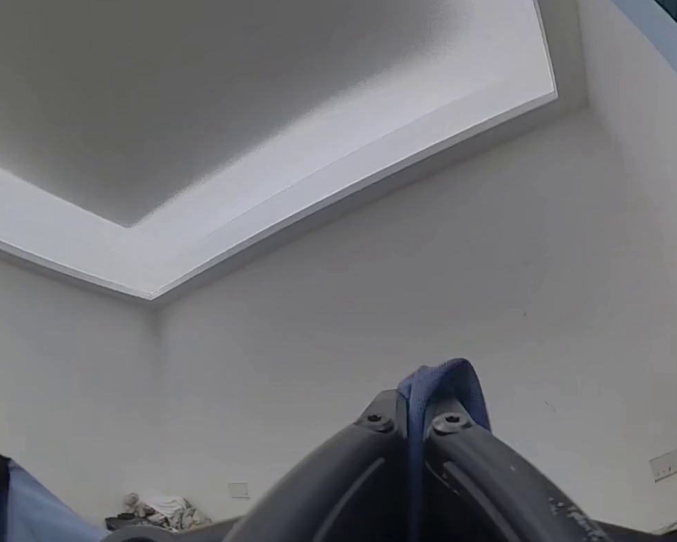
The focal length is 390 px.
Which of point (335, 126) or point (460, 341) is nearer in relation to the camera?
point (460, 341)

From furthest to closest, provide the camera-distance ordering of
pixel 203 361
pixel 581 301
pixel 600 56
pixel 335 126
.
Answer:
pixel 203 361, pixel 335 126, pixel 581 301, pixel 600 56

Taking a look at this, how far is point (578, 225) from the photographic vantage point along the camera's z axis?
1415 millimetres

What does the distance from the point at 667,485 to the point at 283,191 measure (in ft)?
7.96

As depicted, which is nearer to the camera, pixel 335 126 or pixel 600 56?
pixel 600 56

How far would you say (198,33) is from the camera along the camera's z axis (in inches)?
52.80

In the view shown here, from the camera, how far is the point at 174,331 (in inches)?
111.73

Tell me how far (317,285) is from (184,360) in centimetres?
126.8

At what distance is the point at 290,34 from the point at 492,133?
1022mm

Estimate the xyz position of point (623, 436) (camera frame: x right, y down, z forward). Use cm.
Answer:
(101.0, 66.5, 112.8)

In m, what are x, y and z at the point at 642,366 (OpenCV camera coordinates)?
(1.102, 0.400, 1.145)

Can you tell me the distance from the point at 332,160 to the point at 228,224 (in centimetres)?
86.5

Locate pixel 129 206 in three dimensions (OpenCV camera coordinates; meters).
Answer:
(-1.376, -0.370, 2.358)

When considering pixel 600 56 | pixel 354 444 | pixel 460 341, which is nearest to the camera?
pixel 354 444

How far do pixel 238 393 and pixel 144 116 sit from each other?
62.75 inches

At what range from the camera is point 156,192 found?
2.27 meters

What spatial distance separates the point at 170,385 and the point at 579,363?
2.63 metres

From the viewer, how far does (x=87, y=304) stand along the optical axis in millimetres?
2558

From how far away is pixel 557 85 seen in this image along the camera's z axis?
138.8cm

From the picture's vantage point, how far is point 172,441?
101.62 inches

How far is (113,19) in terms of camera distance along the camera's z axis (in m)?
1.19

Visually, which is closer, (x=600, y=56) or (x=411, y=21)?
(x=600, y=56)

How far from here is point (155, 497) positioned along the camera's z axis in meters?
2.30
